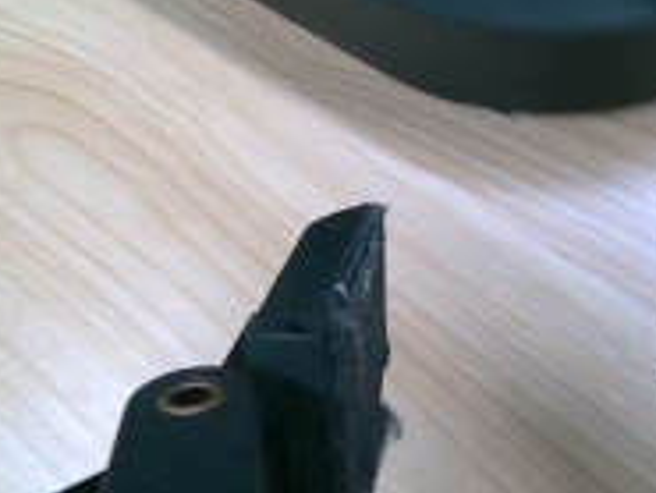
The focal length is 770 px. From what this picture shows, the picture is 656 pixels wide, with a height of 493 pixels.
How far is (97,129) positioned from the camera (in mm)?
184

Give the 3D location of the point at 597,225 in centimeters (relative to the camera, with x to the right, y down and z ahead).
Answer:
(5.2, -0.4, 14.4)

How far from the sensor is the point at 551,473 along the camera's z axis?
13.2 centimetres

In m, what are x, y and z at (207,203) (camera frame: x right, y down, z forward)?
(-0.024, -0.009, 0.170)

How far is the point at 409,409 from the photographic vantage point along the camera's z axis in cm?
14.3

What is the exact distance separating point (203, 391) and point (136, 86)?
4.97 inches

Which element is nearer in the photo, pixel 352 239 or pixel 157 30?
pixel 352 239

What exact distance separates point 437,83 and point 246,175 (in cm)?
4.5

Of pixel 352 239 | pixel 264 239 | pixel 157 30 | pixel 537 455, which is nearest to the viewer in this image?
pixel 352 239

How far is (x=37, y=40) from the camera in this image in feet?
0.649

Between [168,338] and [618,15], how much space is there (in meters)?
0.114

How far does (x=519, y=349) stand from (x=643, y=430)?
0.027 meters

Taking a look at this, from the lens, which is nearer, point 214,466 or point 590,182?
point 214,466

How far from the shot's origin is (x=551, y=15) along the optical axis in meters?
0.160

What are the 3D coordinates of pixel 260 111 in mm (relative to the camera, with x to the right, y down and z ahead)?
(-14, -30, 174)

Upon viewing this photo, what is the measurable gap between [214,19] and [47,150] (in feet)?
0.156

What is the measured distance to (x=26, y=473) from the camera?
160 millimetres

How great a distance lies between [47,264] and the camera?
0.175 meters

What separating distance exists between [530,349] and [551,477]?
0.023 meters

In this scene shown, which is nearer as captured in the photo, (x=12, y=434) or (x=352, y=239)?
(x=352, y=239)

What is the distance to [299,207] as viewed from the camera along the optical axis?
0.536ft

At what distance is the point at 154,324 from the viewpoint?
0.163 meters

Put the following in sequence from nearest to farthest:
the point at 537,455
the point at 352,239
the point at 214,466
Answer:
the point at 214,466 → the point at 352,239 → the point at 537,455
